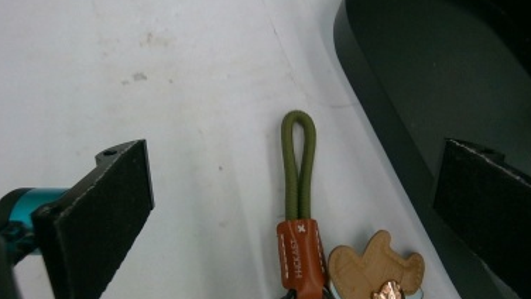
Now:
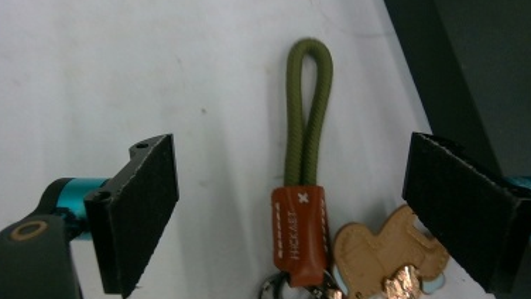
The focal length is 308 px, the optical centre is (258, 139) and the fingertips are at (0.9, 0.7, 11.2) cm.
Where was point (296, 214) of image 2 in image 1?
[296, 241]
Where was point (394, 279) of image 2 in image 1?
[380, 293]
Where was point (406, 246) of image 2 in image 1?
[386, 264]
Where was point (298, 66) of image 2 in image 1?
[290, 131]
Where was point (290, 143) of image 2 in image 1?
[288, 188]
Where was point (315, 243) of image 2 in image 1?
[313, 263]
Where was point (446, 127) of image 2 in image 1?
[406, 171]
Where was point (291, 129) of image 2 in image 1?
[288, 177]
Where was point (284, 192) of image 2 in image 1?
[286, 225]
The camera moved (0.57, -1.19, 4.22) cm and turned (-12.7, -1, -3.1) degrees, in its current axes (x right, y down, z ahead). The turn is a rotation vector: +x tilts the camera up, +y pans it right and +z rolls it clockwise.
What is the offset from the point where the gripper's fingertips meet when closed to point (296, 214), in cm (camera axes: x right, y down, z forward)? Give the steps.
Match in image 1: (296, 241)
Lens distortion: small
Corrected for the turn = (296, 241) rotated by (12.7, 1, 3.1) degrees = (296, 171)
Parallax in y = 171 - 214 = -43 px
Pixels from centre = 171 - 139 = 32 px
Depth = (focal length · move down - pixels from centre · move ahead) / parallax = (308 · (-1.19) - 32 · 4.22) / (-43) = (-366.52 - 135.04) / (-43) = -501.56 / (-43) = 11.7 cm
Right of the camera = (x - centre x) · depth / focal length = (296 - 258) · 11.7 / 308 = 1.4 cm
Down from the camera = (y - centre y) · depth / focal length = (214 - 139) · 11.7 / 308 = 2.8 cm
Offset = (right, down, depth) - fingertips = (1.4, 2.8, 11.7) - (0.9, 0.7, 11.2) = (0.5, 2.1, 0.5) cm
Between the fingers? no
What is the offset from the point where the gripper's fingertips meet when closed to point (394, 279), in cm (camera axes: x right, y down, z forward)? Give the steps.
Match in image 1: (380, 293)
Lens distortion: small
Corrected for the turn = (380, 293) rotated by (12.7, 1, 3.1) degrees = (370, 222)
Parallax in y = 222 - 279 = -57 px
Pixels from centre = 222 - 139 = 83 px
Depth = (focal length · move down - pixels from centre · move ahead) / parallax = (308 · (-1.19) - 83 · 4.22) / (-57) = (-366.52 - 350.26) / (-57) = -716.78 / (-57) = 12.6 cm
Right of the camera = (x - centre x) · depth / focal length = (394 - 258) · 12.6 / 308 = 5.6 cm
Down from the camera = (y - centre y) · depth / focal length = (279 - 139) · 12.6 / 308 = 5.7 cm
Offset = (right, down, depth) - fingertips = (5.6, 5.7, 12.6) - (0.9, 0.7, 11.2) = (4.7, 5.0, 1.4) cm
Between the fingers? no
